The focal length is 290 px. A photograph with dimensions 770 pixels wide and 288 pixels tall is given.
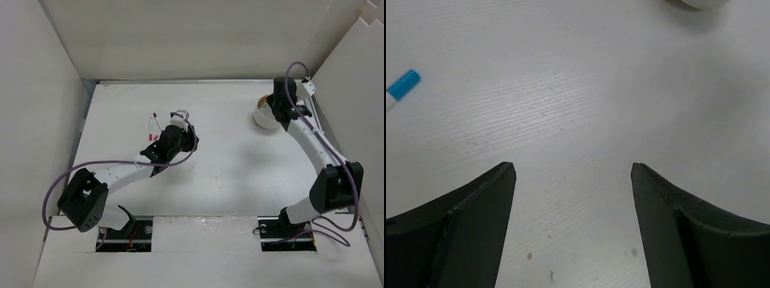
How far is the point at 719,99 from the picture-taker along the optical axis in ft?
1.29

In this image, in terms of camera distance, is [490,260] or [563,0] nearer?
[490,260]

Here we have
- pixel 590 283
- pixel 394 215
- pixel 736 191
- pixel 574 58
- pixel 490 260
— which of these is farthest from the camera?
pixel 736 191

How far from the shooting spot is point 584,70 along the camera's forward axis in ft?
1.08

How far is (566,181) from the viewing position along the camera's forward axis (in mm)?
292

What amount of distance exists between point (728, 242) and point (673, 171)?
0.985ft

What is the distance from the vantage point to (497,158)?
27.4cm

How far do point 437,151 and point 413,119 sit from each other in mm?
36

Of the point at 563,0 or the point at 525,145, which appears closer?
the point at 525,145

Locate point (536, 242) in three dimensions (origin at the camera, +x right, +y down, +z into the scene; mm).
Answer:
(-38, 91, 269)

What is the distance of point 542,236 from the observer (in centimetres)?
27.2

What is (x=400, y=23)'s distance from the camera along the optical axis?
27.2 cm

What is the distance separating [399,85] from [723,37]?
1.413ft

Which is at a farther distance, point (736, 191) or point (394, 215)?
point (736, 191)

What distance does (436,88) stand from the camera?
0.885 feet

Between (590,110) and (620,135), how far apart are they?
0.04 meters

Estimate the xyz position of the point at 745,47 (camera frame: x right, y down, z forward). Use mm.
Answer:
(263, -153, 441)

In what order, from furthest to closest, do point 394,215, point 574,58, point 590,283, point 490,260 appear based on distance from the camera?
point 574,58
point 590,283
point 394,215
point 490,260

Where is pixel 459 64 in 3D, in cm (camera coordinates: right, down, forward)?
(-11.6, -7.8, 28.2)

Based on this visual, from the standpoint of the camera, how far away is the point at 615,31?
35.9 centimetres

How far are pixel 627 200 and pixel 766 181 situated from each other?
220 millimetres

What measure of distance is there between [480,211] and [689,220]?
0.07 m

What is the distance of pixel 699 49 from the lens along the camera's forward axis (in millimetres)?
404
